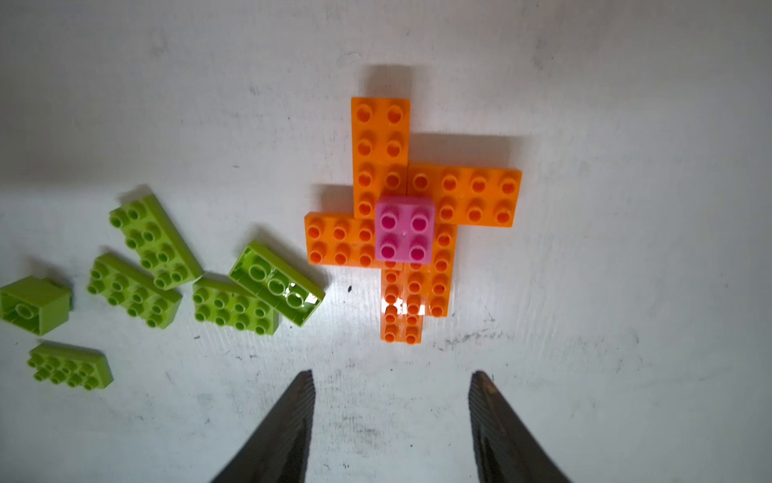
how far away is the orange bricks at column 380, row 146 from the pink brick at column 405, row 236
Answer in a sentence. The pink brick at column 405, row 236 and the orange bricks at column 380, row 146 sit about 0.048 meters from each other.
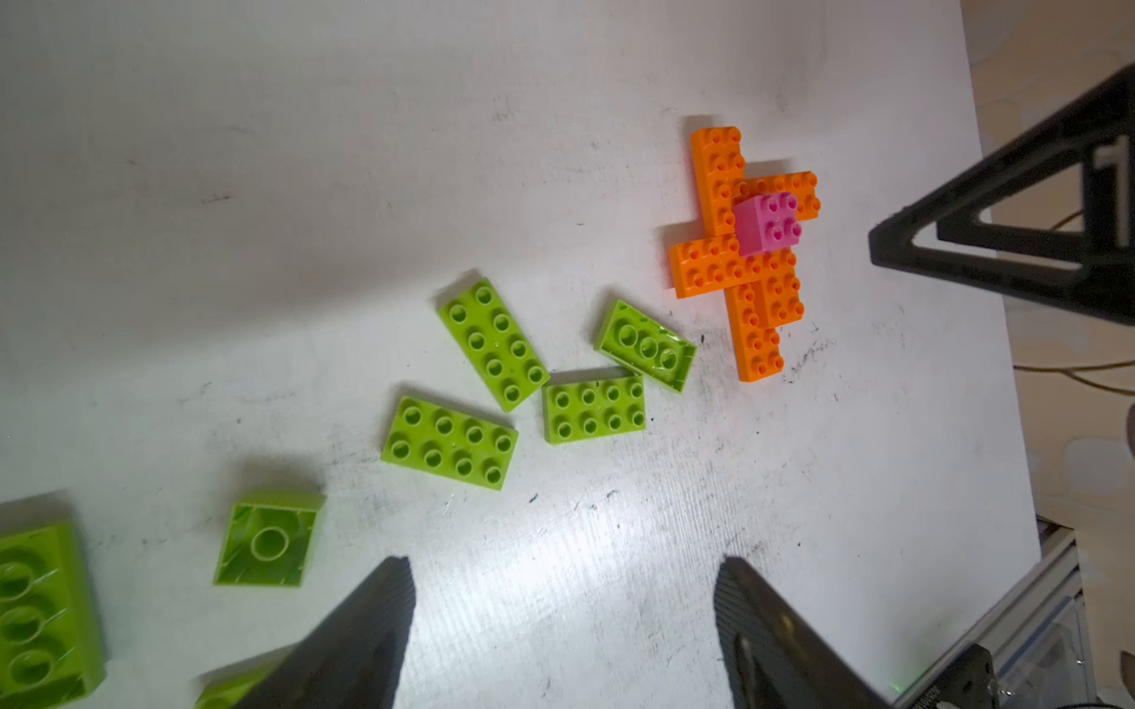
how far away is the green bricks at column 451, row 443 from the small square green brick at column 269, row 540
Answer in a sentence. The small square green brick at column 269, row 540 and the green bricks at column 451, row 443 sit about 0.082 meters from each other.
